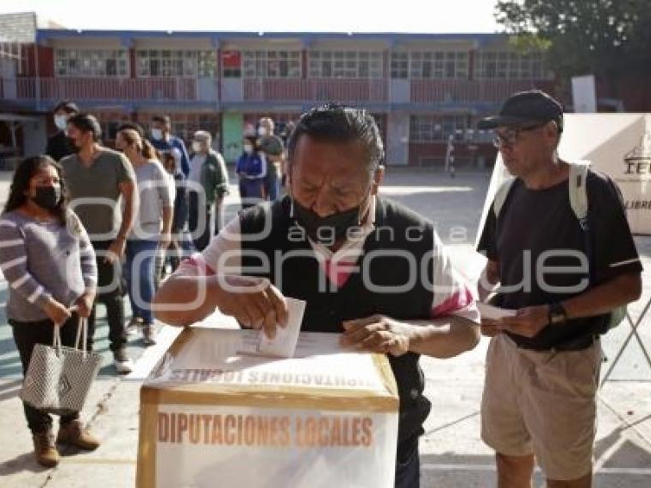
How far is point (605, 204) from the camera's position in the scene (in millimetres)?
2217

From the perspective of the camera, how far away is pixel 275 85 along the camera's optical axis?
28221 mm

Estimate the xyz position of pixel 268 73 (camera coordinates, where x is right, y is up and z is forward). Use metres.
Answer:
(-2.57, 7.68, 29.34)

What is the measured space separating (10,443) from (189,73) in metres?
27.5

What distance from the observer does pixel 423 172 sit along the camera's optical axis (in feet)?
86.3

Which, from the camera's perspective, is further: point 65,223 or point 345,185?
point 65,223

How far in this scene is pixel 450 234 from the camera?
10710 mm

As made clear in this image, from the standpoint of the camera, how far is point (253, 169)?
9.09 m

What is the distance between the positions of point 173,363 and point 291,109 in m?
27.7

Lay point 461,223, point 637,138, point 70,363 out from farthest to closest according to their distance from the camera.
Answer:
point 461,223
point 637,138
point 70,363

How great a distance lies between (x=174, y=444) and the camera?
1.11m

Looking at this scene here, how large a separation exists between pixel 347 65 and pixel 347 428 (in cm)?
2953

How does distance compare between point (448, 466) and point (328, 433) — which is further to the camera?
point (448, 466)

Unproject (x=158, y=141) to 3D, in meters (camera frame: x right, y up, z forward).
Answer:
(-2.29, 1.40, 8.87)

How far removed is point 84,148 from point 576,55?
70.4 ft

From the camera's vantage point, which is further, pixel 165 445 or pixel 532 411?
pixel 532 411

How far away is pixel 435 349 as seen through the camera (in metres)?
1.50

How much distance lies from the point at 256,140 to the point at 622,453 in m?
6.93

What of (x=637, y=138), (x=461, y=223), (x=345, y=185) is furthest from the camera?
(x=461, y=223)

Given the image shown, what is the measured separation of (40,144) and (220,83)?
8.75 m

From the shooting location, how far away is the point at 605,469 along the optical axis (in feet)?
11.1

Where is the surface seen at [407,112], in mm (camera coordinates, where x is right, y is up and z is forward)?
(3650, 5866, 29176)

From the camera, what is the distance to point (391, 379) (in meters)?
1.22
